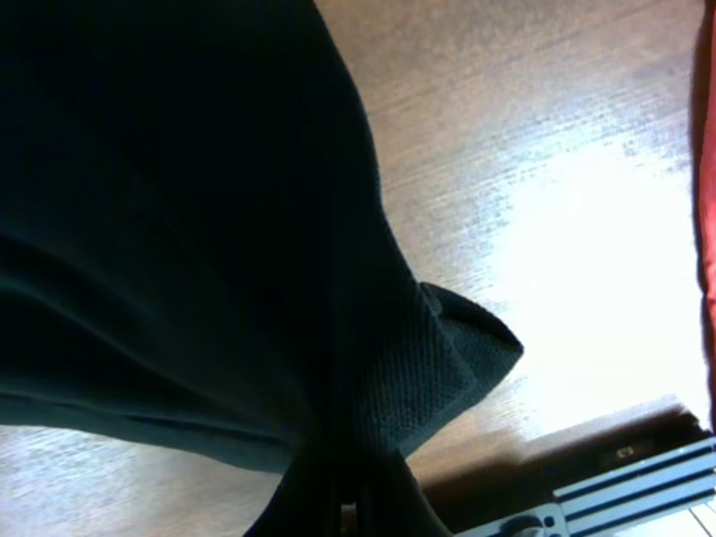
What's the depth to the spot at 536,404? Report lengths in cm.
approx. 29.0 centimeters
What's the depth to the spot at 324,85? Report lengths in cm.
approx. 19.0 centimeters
What's the depth to the black cloth at 142,224? Report lengths in cm.
approx. 19.2 centimeters
What's the depth to the black slotted rail at 621,478? Report lengths in cm.
approx. 29.9 centimeters
What's the depth to the spot at 88,35? Report lengths in cm.
approx. 18.1 centimeters
What's the depth to the spot at 29,448? Report lengths in cm.
approx. 27.1 centimeters
Does the spot at 137,214 appear deeper in the image than the spot at 709,367? True or false?
false
how far away is the spot at 51,82 from the camera in this shot
Report lengths in cm.
approx. 18.5 centimeters
